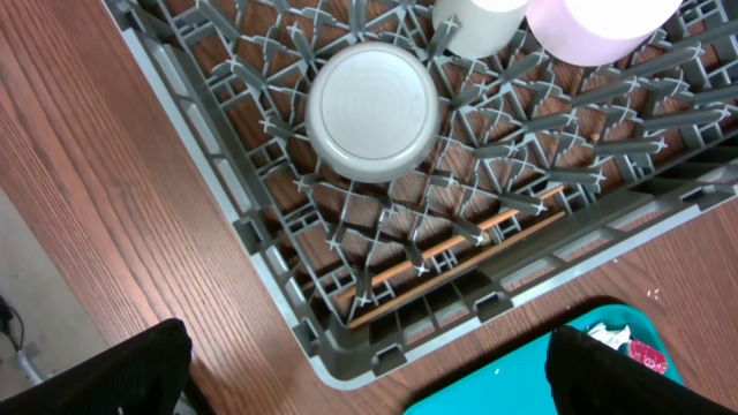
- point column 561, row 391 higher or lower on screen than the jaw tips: lower
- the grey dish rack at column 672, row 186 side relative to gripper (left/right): right
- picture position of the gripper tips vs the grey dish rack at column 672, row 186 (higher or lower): lower
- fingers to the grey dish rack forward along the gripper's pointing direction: 0.233 m
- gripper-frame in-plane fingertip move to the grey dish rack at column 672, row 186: 0.268 m right and 0.055 m down
